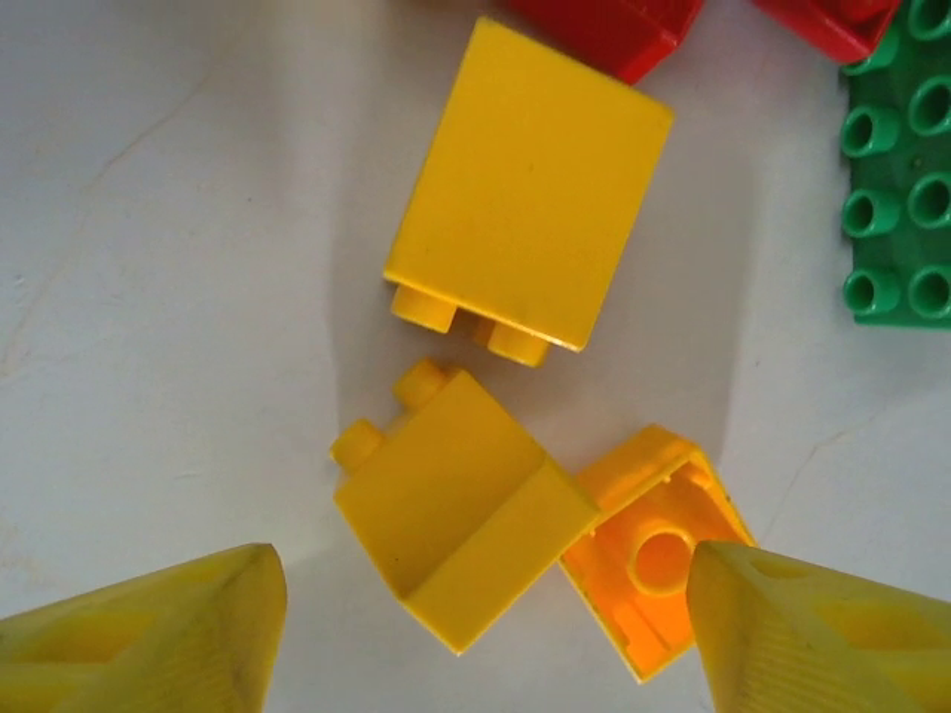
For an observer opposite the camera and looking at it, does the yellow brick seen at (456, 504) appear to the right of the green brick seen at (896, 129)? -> Yes
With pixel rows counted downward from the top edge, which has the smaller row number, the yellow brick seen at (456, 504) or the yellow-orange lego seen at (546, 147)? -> The yellow-orange lego
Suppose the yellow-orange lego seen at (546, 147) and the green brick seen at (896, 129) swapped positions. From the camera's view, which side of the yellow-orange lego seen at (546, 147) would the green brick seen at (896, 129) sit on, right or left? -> Left
